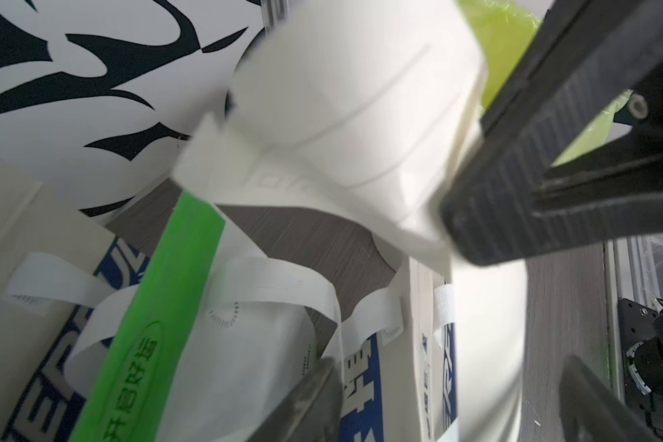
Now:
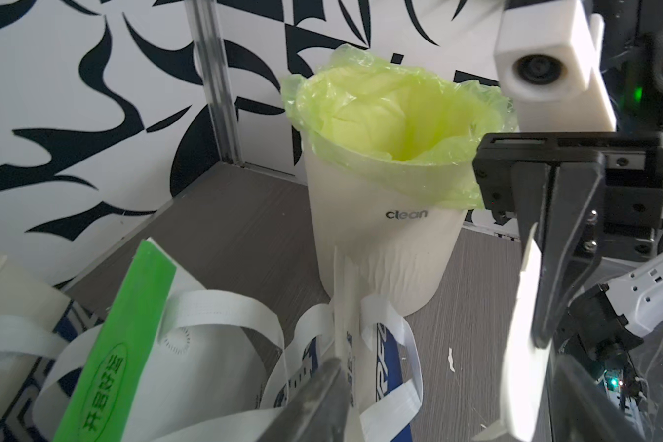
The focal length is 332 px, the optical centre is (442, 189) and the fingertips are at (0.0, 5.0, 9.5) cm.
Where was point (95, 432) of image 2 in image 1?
out of view
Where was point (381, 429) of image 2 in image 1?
out of view
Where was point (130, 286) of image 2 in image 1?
[169, 245]
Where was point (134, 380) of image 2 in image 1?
[170, 368]
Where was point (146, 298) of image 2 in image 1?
[187, 262]
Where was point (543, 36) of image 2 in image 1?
out of view
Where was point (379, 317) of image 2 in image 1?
[453, 315]
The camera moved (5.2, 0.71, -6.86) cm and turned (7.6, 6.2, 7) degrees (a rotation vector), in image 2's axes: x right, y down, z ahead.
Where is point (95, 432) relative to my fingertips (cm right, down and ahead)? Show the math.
Match in image 1: out of view, so can't triangulate
Depth by eye ≈ 17.1 cm
Right of the camera ≈ -18.0 cm
Down from the camera ≈ 11.8 cm
From the fingertips = (right, down, depth) - fingertips = (-18.0, 11.8, 17.1) - (0.0, 5.0, 9.5) = (-18.0, 6.8, 7.6) cm
If I closed now, would that point be between the fingertips? no
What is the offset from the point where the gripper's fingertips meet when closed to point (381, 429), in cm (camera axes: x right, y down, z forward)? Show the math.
Match in image 1: out of view, so can't triangulate
Depth by eye ≈ 23.4 cm
Right of the camera ≈ -4.3 cm
Down from the camera ≈ 15.9 cm
From the fingertips = (right, down, depth) - fingertips = (-4.3, 15.9, 23.4) - (0.0, 5.0, 9.5) = (-4.3, 10.9, 13.9) cm
If I closed now, would that point be between the fingertips? no
